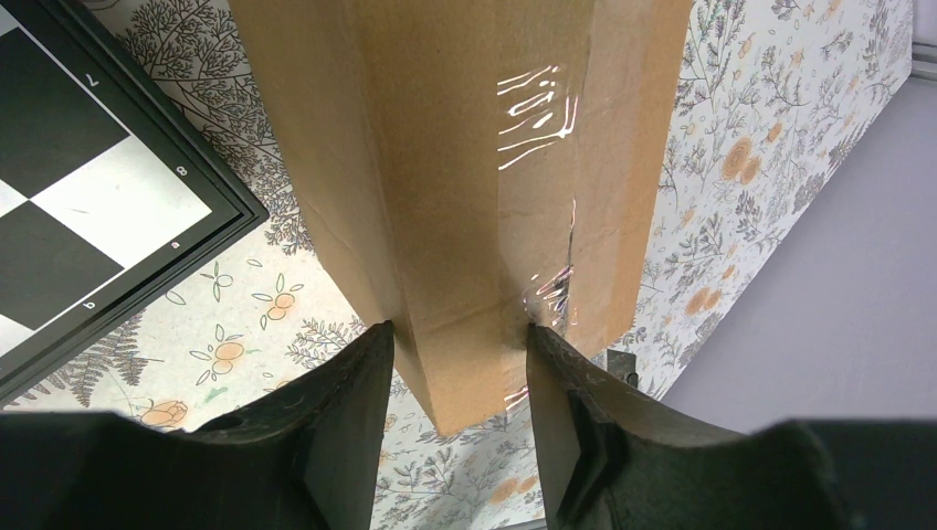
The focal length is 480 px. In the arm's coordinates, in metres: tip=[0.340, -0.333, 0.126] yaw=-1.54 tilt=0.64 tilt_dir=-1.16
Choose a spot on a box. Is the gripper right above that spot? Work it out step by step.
Box: at (470, 115)
Spot straight below the gripper: (463, 329)
Gap right in the picture ~ -0.006 m
Gap up in the picture ~ 0.072 m
Picture right, in the arm's axes = (cos(yaw), sin(yaw)) = (cos(-1.54), sin(-1.54)) = (0.031, -1.000)
Picture up, in the arm's axes = (-sin(yaw), cos(yaw)) = (1.000, 0.031)
Move = gap right * picture right + gap up * picture up = -0.006 * (0.031, -1.000) + 0.072 * (1.000, 0.031) = (0.072, 0.008) m
New position = tip + move = (0.340, -0.333) + (0.072, 0.008) = (0.412, -0.325) m
Distance to move = sqrt(0.072**2 + 0.008**2) = 0.072 m
Lined up (within 0.02 m)? 0.072 >= 0.02, so no
